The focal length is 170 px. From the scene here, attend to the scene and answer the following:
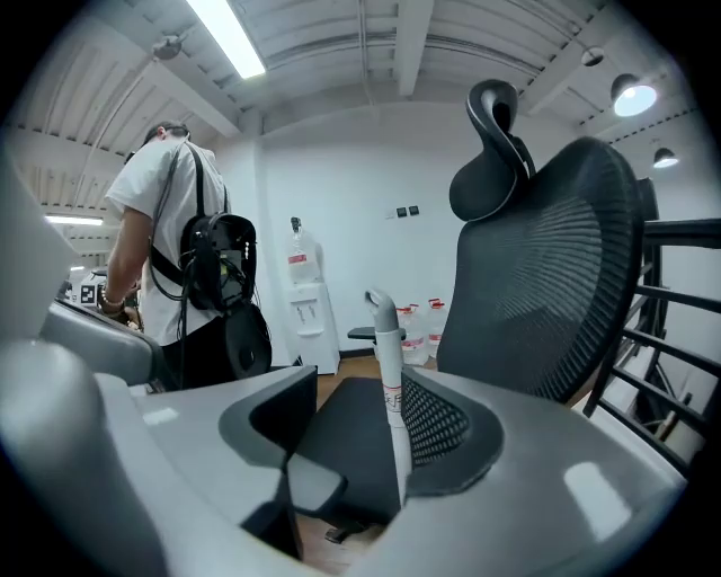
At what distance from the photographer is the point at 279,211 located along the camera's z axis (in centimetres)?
148.0

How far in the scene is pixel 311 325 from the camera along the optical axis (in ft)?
4.528

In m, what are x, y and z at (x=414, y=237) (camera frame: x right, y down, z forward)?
(0.504, -0.435, 1.442)

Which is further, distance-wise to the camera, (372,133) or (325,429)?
(372,133)

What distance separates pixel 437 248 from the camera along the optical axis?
142.1 centimetres

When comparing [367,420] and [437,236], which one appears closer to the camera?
[367,420]

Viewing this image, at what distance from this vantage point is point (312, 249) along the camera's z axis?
1.413 m

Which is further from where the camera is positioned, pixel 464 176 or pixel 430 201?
pixel 430 201

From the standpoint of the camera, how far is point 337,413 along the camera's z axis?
518 millimetres

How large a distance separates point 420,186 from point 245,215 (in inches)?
64.27

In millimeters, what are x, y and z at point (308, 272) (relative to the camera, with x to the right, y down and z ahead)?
(-417, -115, 1395)

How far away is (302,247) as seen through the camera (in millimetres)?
1366

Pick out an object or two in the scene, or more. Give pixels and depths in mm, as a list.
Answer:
- white handle [390,379]: 139 mm

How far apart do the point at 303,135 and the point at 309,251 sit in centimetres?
124.1

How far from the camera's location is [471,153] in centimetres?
125.0

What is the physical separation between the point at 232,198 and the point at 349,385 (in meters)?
1.833

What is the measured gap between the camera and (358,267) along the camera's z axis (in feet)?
5.012

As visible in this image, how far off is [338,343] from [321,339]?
300mm
